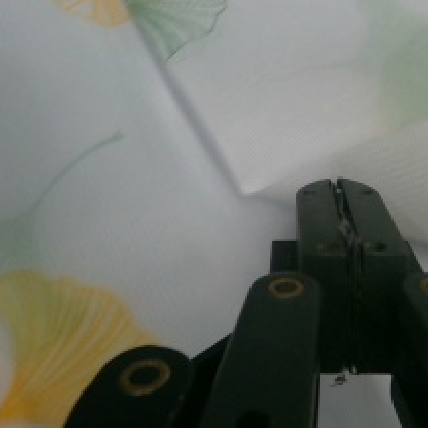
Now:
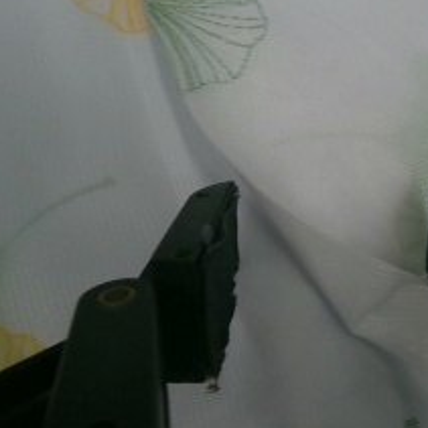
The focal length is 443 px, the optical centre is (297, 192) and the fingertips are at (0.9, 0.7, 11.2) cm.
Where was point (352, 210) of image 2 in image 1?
[335, 123]
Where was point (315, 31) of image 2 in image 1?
out of view
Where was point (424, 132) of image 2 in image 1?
[381, 51]
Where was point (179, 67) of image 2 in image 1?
[159, 43]
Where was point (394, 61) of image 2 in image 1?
[341, 5]
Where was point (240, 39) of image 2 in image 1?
[206, 13]
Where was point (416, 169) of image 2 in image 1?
[382, 80]
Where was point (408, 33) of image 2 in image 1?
out of view
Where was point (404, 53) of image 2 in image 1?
out of view
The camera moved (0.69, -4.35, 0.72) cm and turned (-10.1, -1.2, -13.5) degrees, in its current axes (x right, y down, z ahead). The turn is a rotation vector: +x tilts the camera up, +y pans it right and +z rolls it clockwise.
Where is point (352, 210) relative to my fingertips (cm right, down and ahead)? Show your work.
Match in image 1: (335, 123)
Lens distortion: small
Without the rotation = (335, 123) rotated by (10.1, 1.2, 13.5) degrees = (371, 53)
Shift in y = 53 - 210 = -157 px
Pixels from centre = 53 - 192 = -139 px
Depth = (focal length * move down - pixels from centre * move ahead) / shift = (443 * (-4.35) - (-139) * 0.72) / (-157) = (-1927.05 - (-100.08)) / (-157) = -1826.97 / (-157) = 11.6 cm
Right of the camera = (x - centre x) * depth / focal length = (352 - 297) * 11.6 / 443 = 1.4 cm
Down from the camera = (y - centre y) * depth / focal length = (210 - 192) * 11.6 / 443 = 0.5 cm
From the fingertips = (right, down, depth) - fingertips = (1.4, 0.5, 11.6) - (0.9, 0.7, 11.2) = (0.5, -0.2, 0.4) cm
Between the fingers? yes
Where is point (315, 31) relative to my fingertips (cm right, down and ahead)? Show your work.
Match in image 1: out of view, so can't triangulate
Estimated depth ≈ 12.3 cm
Right of the camera = (x - centre x) * depth / focal length = (315 - 297) * 12.3 / 443 = 0.5 cm
Down from the camera = (y - centre y) * depth / focal length = (31 - 192) * 12.3 / 443 = -4.5 cm
From the fingertips = (right, down, depth) - fingertips = (0.5, -4.5, 12.3) - (0.9, 0.7, 11.2) = (-0.4, -5.2, 1.1) cm
Between the fingers? no
